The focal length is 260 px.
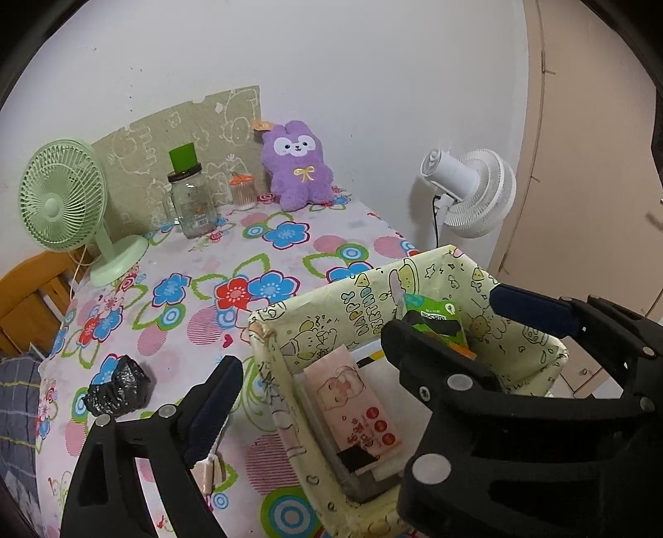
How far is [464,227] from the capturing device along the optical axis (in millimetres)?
634

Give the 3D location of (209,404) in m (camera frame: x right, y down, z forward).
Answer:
(-0.046, 0.042, 0.078)

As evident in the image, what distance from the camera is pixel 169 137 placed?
1.347 feet

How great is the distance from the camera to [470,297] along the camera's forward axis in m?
0.21

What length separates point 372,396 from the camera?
0.530 feet

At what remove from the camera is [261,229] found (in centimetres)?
45.8

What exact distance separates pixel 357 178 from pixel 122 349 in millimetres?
685

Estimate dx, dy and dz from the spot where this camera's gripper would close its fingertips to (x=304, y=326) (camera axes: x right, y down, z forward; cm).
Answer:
(-2.2, -0.7, 6.1)

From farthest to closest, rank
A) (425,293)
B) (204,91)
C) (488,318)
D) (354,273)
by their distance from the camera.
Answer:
(204,91) > (354,273) > (425,293) > (488,318)

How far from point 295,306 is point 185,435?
0.12 meters

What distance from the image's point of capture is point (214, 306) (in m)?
0.32

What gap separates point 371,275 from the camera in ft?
0.64

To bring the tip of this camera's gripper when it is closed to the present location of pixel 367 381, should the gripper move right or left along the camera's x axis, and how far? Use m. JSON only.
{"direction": "right", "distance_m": 0.024}

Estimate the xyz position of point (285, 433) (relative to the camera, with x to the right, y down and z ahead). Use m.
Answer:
(-0.024, 0.072, 0.111)

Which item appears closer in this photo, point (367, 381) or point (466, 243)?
point (367, 381)

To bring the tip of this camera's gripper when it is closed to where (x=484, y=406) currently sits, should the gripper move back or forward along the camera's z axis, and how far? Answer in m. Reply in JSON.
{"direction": "back", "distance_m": 0.080}

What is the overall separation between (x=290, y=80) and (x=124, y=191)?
0.48 meters

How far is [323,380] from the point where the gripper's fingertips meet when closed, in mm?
62

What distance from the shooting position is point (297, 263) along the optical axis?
37.3 centimetres

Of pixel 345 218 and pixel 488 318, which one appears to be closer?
pixel 488 318

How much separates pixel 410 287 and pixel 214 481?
25.1 cm

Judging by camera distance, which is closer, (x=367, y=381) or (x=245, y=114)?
(x=367, y=381)

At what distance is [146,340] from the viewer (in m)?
0.27

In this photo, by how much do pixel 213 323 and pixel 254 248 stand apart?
0.530 feet

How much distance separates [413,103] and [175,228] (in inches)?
28.56

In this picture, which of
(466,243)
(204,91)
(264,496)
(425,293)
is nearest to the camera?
(264,496)

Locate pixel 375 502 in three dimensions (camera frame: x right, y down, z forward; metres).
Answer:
(0.027, 0.140, 0.122)
